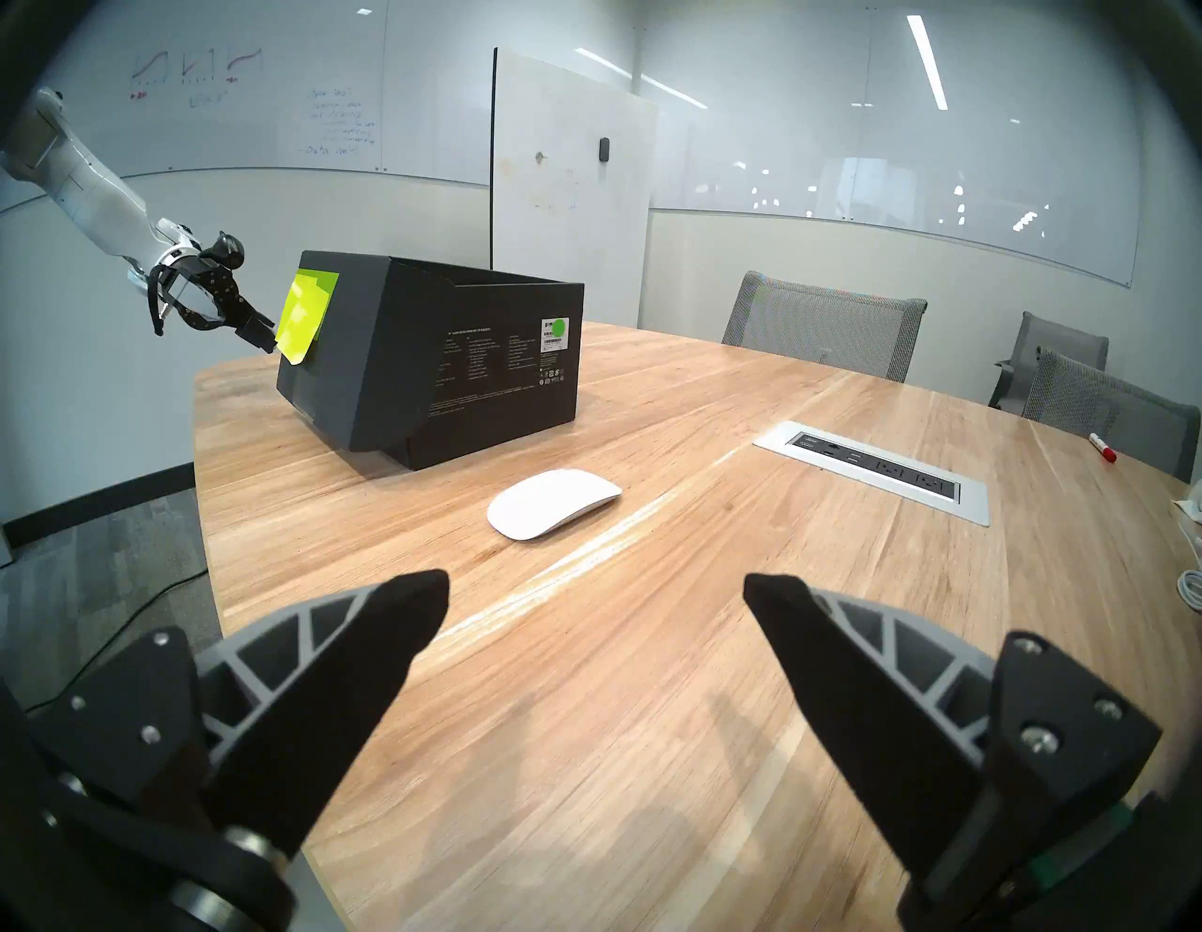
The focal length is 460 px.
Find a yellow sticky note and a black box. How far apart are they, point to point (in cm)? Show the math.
Yellow sticky note: pixel (306, 302), depth: about 41.9 cm
Black box: pixel (432, 364), depth: about 37.4 cm
Difference across the image: about 16.5 cm
Depth difference = 41.9 - 37.4 = 4.5 cm
Total distance = sqrt(difference across the image^2 + depth difference^2) = sqrt(16.5^2 + 4.5^2) = 17.1 cm
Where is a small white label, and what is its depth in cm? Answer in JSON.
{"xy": [552, 325], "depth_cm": 46.6}
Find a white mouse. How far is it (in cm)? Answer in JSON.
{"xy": [557, 496], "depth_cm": 34.1}
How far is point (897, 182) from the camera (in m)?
1.992
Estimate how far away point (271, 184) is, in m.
1.592
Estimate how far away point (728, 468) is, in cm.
44.9
